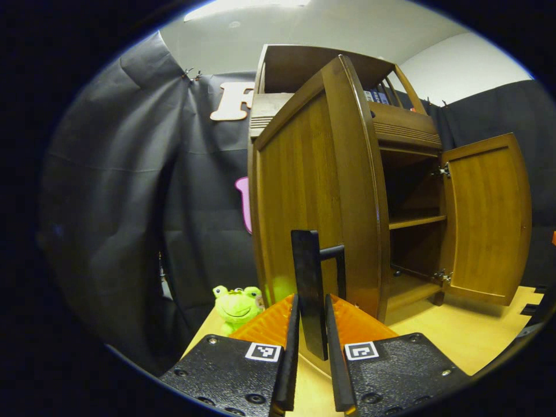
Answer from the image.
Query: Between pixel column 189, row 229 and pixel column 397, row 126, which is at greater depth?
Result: pixel column 189, row 229
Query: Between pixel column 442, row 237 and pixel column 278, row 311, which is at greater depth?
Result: pixel column 442, row 237
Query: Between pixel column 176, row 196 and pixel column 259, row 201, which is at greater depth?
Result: pixel column 176, row 196
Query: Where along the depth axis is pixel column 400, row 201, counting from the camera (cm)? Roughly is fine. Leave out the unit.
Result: 64
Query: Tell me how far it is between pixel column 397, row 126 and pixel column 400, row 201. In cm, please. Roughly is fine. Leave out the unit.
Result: 40
